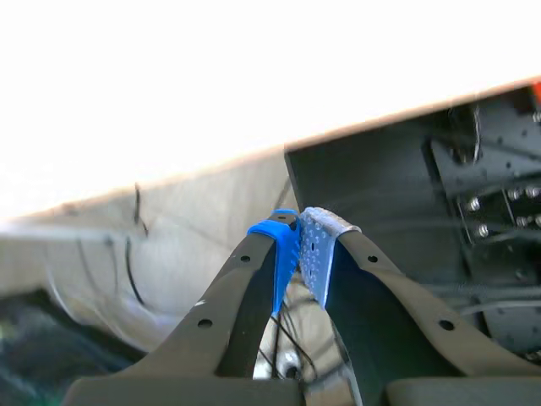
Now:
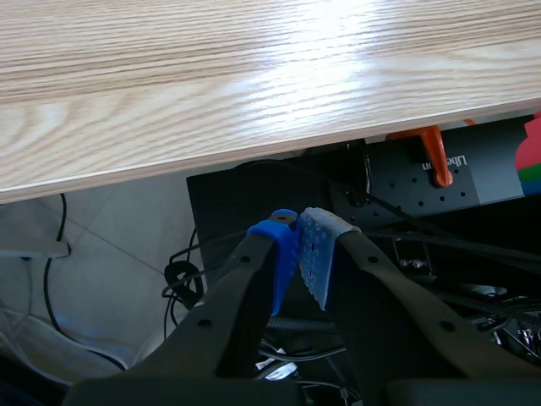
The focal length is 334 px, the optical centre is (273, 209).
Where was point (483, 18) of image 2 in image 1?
out of view
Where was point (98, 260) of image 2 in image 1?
[173, 240]
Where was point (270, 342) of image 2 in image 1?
hidden
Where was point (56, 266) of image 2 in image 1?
[135, 248]
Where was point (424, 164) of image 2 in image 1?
[536, 113]
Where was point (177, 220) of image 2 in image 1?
[243, 197]
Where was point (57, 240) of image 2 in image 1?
[135, 223]
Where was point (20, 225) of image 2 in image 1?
[100, 211]
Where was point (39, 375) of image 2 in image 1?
[131, 347]
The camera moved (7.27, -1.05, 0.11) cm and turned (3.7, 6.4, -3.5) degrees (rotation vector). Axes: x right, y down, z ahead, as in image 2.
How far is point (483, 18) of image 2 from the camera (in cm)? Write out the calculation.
Same point in image 1: out of view, so can't triangulate
Depth ≈ 18.4 cm
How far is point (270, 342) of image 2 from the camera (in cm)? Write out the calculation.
Same point in image 1: hidden, so can't triangulate
Depth ≈ 34.8 cm
